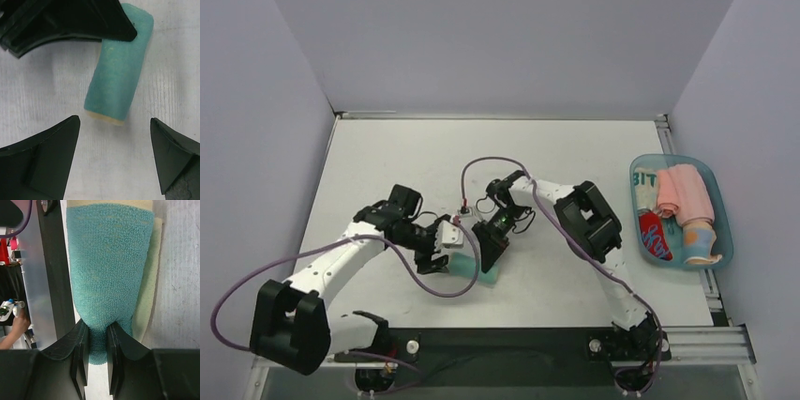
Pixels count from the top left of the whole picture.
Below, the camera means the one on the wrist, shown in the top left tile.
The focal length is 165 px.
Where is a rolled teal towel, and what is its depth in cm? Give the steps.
Position in the image: (118, 71)
Opposite edges: (99, 57), (141, 69)
Span in the image = √((141 − 99)² + (69 − 57)²) = 44 px
True span ≈ 5.1 cm
Depth = focal length × true span / span in the image = 165 × 5.1 / 44 = 19.1 cm
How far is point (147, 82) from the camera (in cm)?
22.6
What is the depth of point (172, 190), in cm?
8.6
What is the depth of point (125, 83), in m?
0.18
